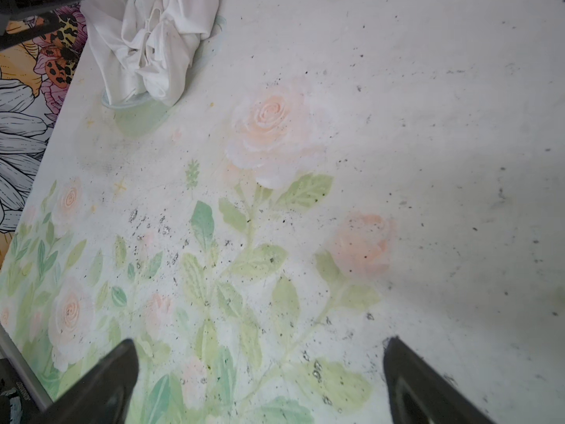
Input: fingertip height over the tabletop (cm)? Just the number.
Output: 11.7
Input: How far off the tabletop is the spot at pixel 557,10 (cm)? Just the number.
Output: 0.0
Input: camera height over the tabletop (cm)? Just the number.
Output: 20.7
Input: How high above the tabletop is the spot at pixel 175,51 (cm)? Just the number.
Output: 3.2
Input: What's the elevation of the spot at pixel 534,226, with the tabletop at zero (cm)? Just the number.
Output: 0.0
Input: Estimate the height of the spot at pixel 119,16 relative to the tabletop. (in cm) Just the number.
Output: 6.4
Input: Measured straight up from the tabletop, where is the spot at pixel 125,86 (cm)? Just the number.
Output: 2.4
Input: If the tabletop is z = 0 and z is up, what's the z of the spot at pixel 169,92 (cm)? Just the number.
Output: 2.0
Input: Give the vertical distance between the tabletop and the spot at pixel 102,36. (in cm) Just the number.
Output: 7.0
